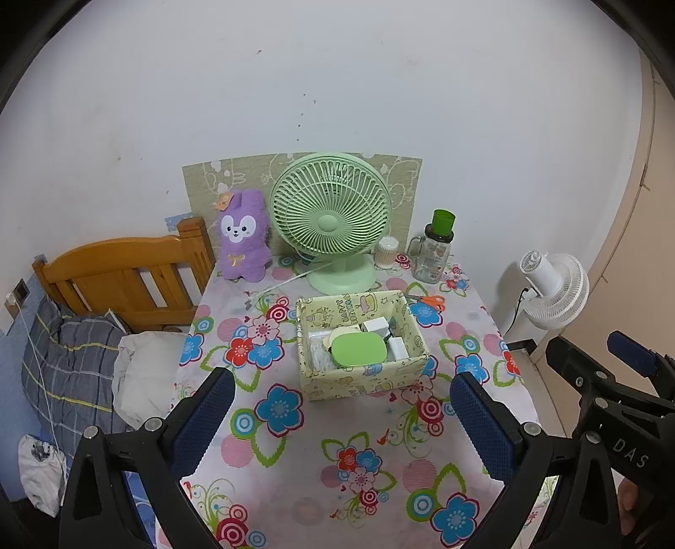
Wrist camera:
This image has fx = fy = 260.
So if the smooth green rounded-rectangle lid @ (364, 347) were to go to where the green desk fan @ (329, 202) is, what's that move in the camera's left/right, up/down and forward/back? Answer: Left by 5.8 cm / up by 23.6 cm / back by 3.2 cm.
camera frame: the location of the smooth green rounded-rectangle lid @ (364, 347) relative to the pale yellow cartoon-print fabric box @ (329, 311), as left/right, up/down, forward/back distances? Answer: Right by 6.1 cm / down by 5.8 cm / back by 4.7 cm.
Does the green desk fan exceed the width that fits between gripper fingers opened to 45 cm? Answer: No.
